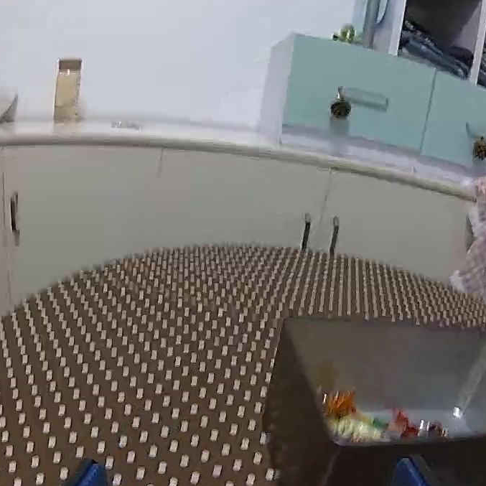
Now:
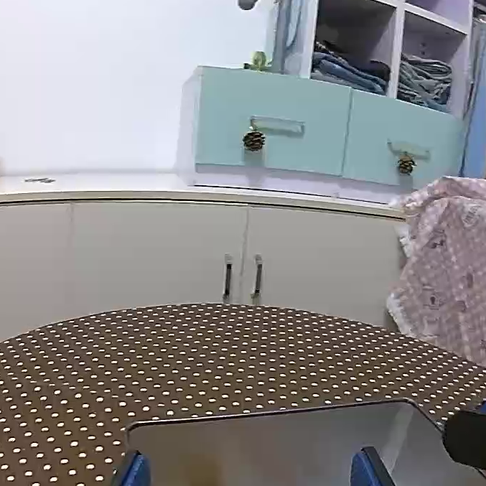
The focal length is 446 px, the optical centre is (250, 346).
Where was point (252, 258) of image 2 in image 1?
[330, 219]
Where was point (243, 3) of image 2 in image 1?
out of view
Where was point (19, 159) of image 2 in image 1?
[102, 105]
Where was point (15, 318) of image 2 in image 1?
[94, 254]
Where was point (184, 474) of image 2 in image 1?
[314, 368]
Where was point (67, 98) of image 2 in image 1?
[155, 51]
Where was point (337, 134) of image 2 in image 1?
[418, 112]
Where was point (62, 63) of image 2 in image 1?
[152, 17]
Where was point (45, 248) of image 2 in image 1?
[132, 190]
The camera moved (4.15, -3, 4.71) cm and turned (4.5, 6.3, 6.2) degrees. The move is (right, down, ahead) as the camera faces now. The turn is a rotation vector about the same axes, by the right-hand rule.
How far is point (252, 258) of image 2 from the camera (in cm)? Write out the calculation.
In image 1: (330, 219)
Lens distortion: too large to triangulate
Estimated depth ≈ 97.9 cm
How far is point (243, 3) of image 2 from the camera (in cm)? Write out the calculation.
In image 1: out of view, so can't triangulate
Estimated depth ≈ 82.6 cm
